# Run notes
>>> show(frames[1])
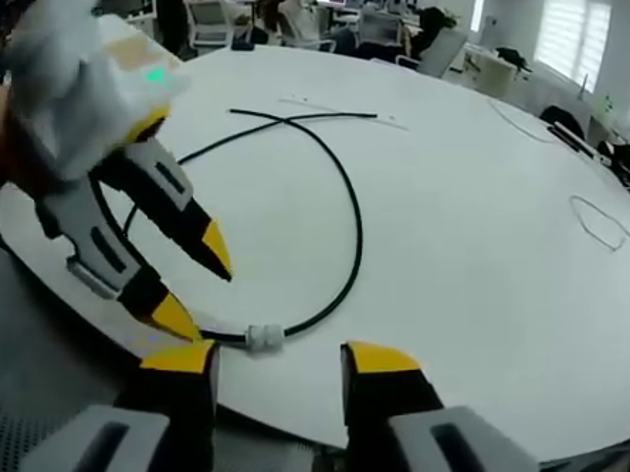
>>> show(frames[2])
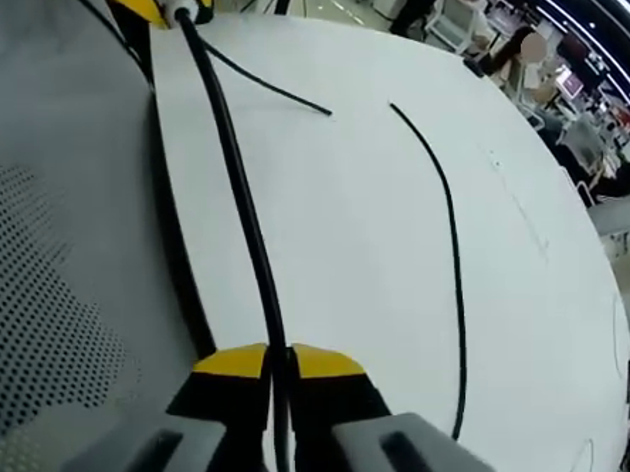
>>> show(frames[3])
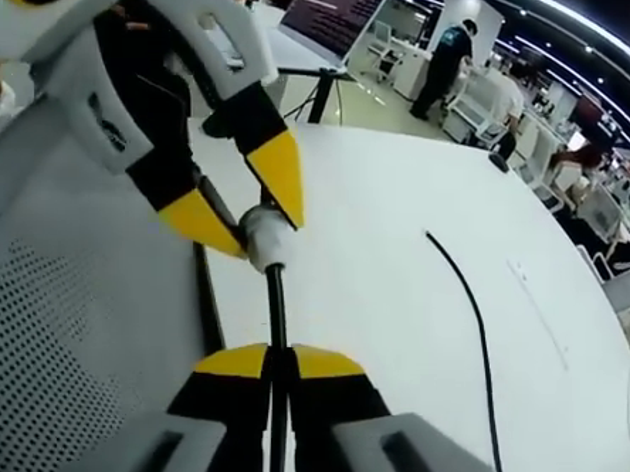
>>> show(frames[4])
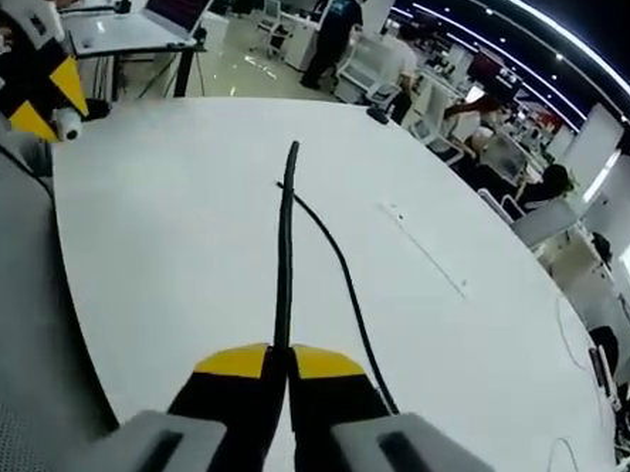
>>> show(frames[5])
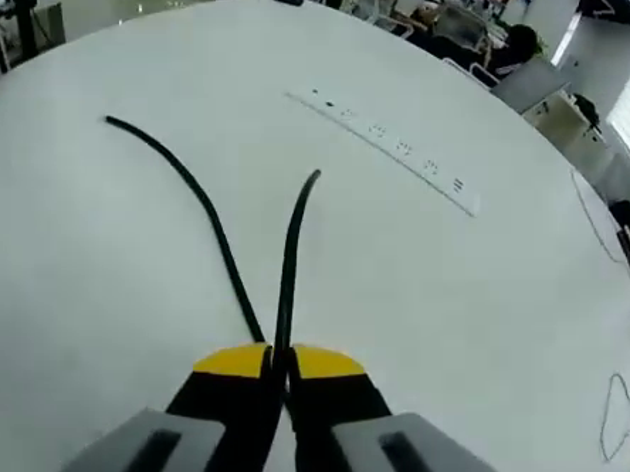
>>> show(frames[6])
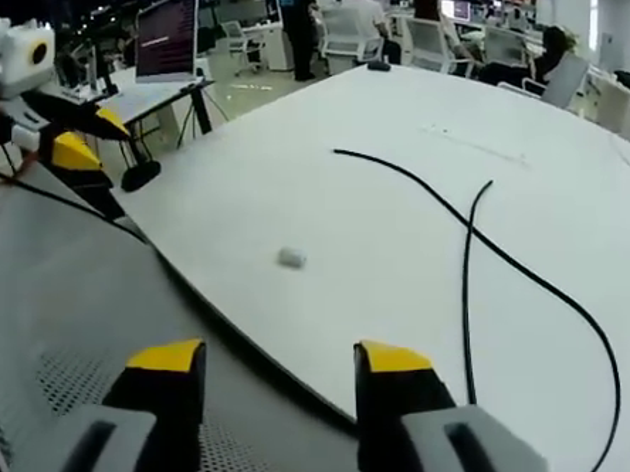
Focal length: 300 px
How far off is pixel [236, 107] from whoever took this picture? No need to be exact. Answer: around 293cm
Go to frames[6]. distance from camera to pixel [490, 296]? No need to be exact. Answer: around 31cm
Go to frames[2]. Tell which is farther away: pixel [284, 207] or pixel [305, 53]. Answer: pixel [305, 53]
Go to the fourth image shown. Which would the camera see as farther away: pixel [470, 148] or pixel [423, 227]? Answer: pixel [470, 148]
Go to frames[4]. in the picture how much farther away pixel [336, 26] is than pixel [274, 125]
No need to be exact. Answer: around 218cm
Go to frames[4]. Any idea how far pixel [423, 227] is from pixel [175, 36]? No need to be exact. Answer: around 70cm
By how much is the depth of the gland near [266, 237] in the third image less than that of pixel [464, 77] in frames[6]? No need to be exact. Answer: 190cm
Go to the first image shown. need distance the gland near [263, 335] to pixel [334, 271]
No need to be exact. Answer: around 10cm
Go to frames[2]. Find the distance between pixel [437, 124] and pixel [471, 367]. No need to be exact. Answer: around 43cm
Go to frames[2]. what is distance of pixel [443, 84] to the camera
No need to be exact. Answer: around 65cm
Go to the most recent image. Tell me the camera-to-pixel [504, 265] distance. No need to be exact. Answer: around 34cm
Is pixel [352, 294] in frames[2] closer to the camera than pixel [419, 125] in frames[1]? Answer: yes
